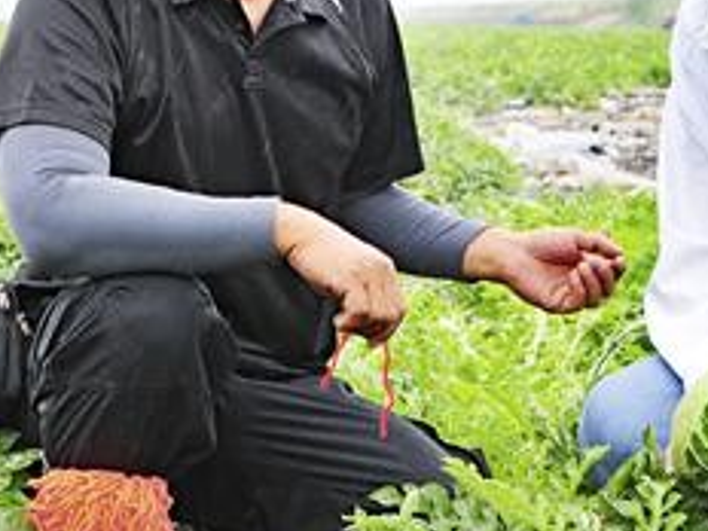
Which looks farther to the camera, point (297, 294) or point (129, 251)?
point (297, 294)

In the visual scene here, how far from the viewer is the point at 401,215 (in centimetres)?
329

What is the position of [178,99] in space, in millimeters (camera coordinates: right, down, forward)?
(-321, -307, 2988)

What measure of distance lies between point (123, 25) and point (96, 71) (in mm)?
149

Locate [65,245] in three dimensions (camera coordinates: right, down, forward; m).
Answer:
(-0.47, -0.03, 2.69)

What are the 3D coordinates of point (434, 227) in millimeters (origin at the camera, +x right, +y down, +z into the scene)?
(163, -77, 3239)

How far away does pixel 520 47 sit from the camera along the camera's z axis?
2550cm

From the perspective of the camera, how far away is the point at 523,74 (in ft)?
58.3

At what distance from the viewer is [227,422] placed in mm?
3087

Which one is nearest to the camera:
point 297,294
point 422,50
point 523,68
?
point 297,294

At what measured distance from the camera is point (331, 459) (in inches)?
123

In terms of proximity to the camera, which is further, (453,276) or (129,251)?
(453,276)

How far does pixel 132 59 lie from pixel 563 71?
15.2 metres

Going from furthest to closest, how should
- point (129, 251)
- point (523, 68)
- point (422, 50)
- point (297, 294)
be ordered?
point (422, 50) > point (523, 68) > point (297, 294) > point (129, 251)

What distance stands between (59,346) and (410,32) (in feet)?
91.6

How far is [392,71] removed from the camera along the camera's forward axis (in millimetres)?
3329

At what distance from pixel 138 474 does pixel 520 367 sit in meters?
1.31

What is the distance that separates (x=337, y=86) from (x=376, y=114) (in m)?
0.17

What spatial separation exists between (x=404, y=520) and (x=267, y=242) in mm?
501

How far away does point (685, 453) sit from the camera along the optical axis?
261cm

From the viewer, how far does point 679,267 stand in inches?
118

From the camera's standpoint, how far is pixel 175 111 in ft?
9.78

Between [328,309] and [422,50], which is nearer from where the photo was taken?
[328,309]
